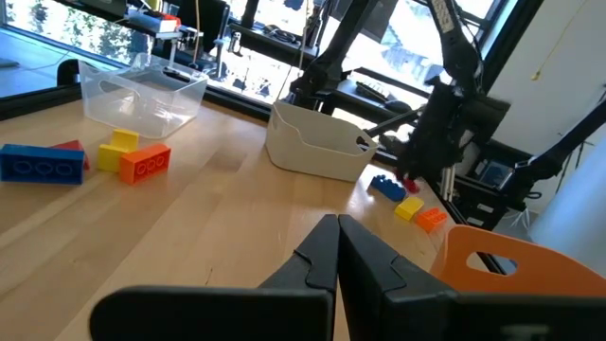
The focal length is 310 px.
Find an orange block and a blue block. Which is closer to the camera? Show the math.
Orange block: pixel (144, 162), depth ≈ 38.3 cm
Blue block: pixel (41, 165), depth ≈ 31.8 cm
Compare the depths: 31.8 < 38.3
Answer: blue block
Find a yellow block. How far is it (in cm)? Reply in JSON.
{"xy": [411, 205], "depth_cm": 56.4}
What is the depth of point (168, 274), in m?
0.275
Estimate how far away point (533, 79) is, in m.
3.144
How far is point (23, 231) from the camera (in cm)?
26.2
